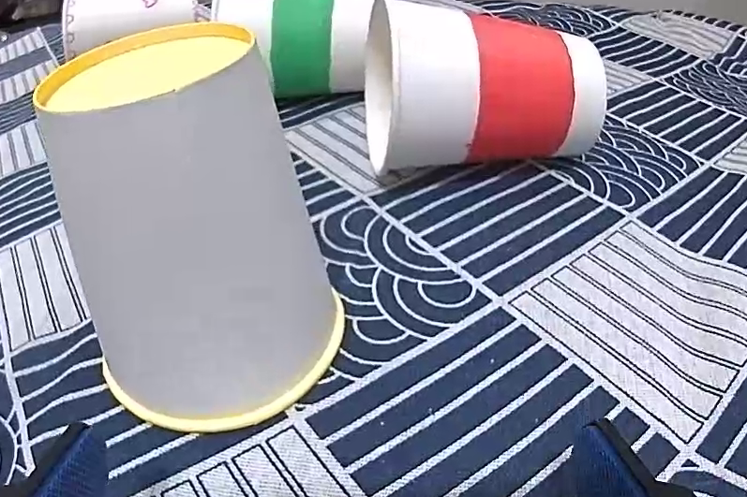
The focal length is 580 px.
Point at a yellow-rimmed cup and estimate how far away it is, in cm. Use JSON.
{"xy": [199, 243], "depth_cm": 12.1}
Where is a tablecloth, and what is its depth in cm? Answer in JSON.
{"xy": [709, 318], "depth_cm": 15.7}
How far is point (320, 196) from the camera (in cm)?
23.1
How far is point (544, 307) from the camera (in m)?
0.172
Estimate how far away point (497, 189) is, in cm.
22.3
